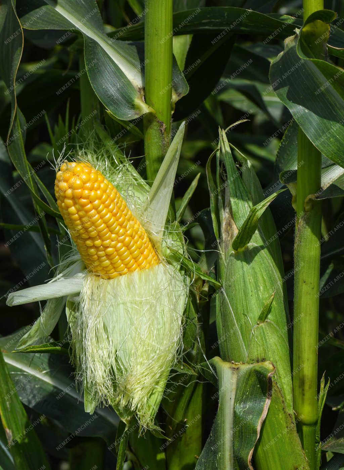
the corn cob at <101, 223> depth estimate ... 0.436 m
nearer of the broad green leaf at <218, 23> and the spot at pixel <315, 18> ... the spot at pixel <315, 18>
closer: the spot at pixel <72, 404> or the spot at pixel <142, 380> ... the spot at pixel <142, 380>
